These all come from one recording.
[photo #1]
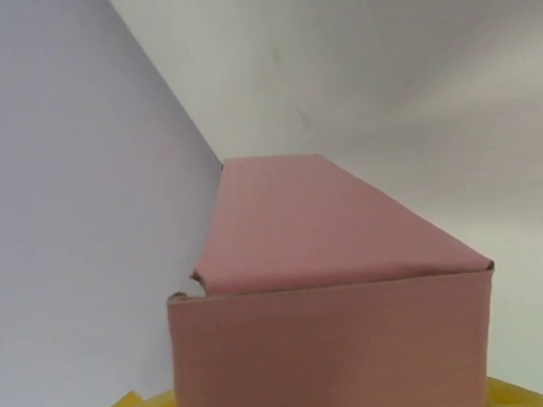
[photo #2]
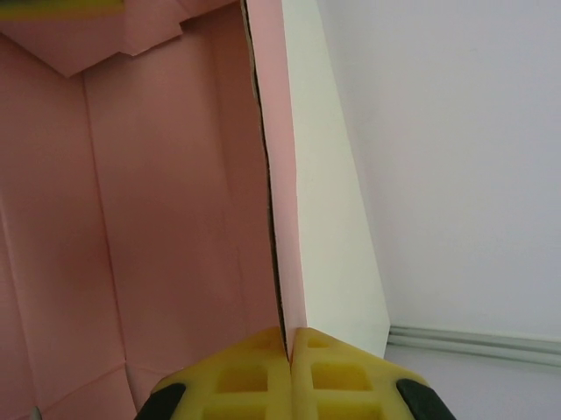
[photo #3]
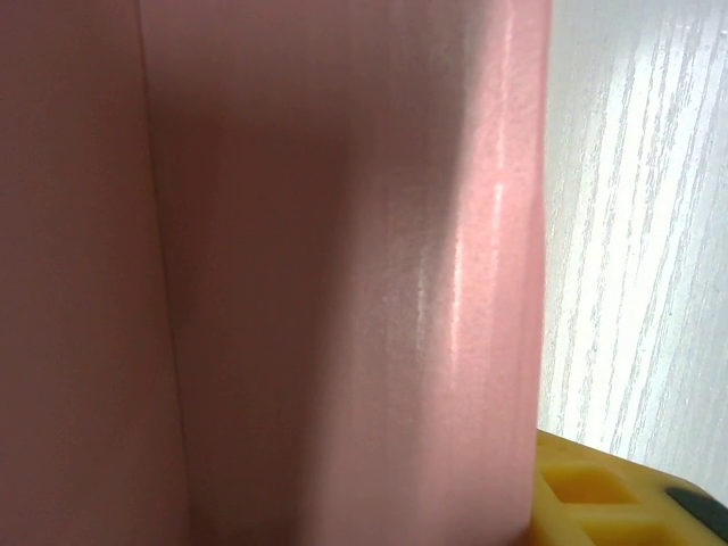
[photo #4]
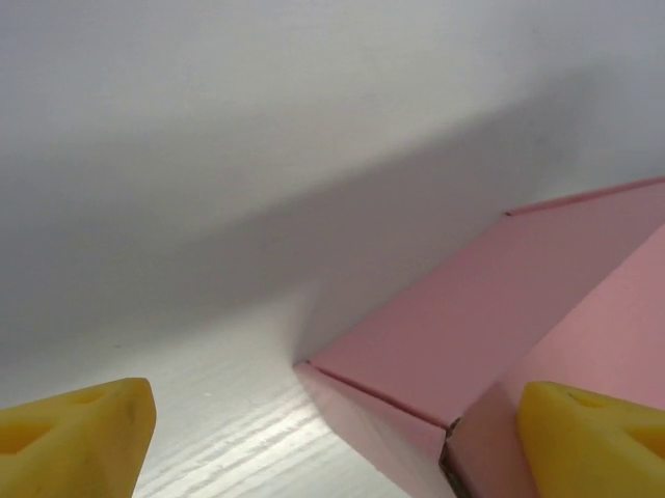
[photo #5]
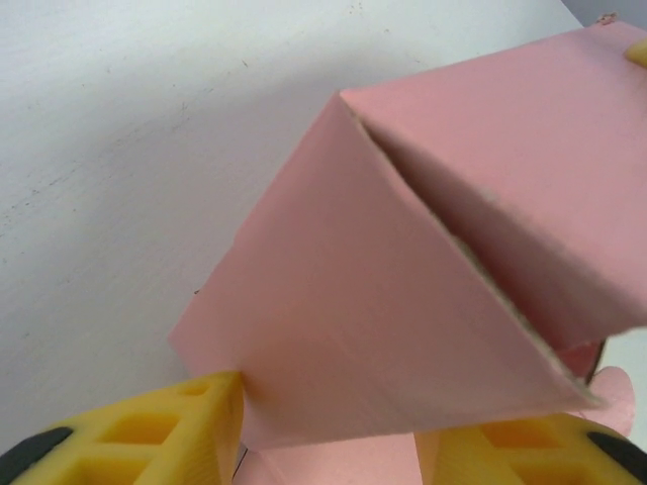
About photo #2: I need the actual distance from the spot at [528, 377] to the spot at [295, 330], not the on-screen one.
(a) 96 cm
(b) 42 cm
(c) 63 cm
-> c
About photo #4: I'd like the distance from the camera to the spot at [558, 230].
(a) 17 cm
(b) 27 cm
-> a
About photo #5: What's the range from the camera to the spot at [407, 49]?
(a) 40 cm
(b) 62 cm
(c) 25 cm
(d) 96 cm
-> c
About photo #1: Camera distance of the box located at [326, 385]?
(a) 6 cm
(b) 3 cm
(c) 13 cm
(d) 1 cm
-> a
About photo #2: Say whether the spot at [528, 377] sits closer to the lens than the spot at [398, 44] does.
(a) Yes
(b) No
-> b
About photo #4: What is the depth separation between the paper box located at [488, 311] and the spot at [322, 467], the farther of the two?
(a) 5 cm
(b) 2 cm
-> a
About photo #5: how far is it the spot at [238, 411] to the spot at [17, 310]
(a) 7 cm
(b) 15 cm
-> a
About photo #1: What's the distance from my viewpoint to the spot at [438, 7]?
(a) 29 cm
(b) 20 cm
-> b
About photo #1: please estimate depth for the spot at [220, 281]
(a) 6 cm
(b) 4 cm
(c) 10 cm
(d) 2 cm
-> a
